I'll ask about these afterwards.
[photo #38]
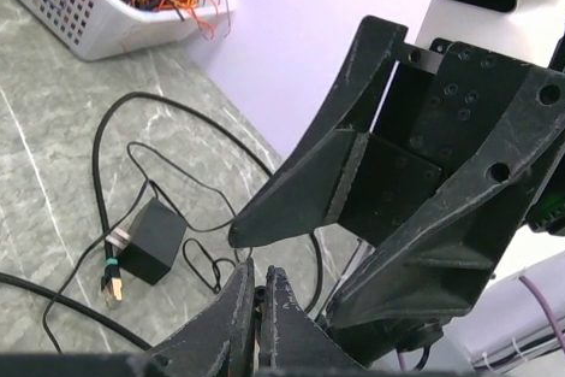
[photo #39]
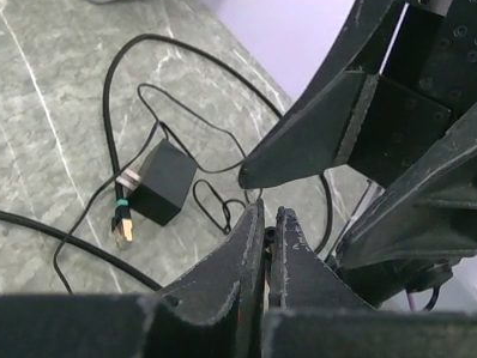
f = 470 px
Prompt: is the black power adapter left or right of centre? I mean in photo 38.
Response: left

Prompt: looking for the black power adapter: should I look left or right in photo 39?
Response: left

